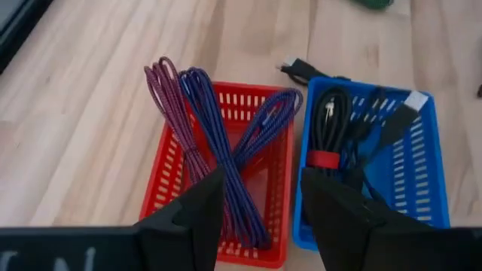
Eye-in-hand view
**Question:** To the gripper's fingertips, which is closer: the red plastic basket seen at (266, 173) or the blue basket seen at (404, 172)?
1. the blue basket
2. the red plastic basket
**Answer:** 2. the red plastic basket

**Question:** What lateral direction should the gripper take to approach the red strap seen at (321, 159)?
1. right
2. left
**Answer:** 1. right

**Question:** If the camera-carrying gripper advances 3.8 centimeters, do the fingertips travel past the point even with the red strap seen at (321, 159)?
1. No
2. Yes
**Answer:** 1. No

